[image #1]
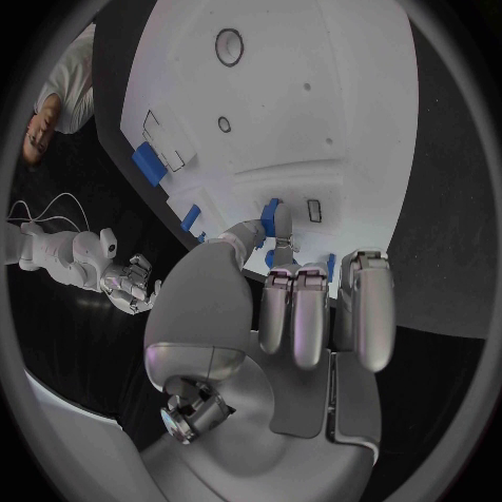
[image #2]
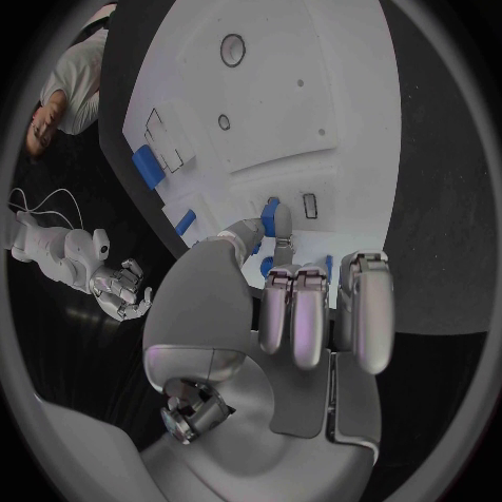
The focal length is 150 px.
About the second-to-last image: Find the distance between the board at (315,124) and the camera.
The camera is 7.1 cm from the board at (315,124).

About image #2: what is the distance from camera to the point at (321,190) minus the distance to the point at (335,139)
Around 2.9 cm deeper.

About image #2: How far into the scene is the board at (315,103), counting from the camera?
I'd estimate 6.9 cm.

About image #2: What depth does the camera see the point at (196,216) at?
Close to 21.6 cm.

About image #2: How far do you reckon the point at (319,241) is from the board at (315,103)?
Straight line: 11.2 cm.

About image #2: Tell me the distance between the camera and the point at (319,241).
Maybe 15.0 cm.

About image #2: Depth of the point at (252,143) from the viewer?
Somewhere near 10.9 cm.

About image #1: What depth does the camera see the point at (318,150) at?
Looks like 8.2 cm.

